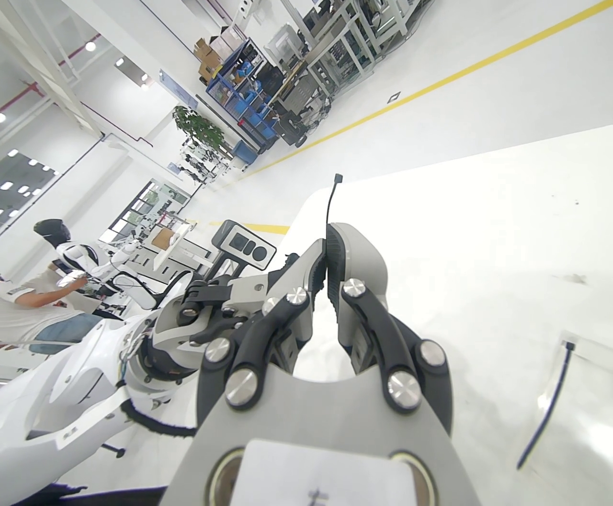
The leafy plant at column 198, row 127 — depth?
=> About 468.9 cm from the camera.
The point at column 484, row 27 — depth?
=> About 179.1 cm from the camera.
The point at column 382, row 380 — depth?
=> About 6.0 cm from the camera.
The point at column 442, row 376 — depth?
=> About 6.3 cm from the camera.
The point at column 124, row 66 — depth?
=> About 484.3 cm from the camera.
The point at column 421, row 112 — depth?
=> About 175.0 cm from the camera.
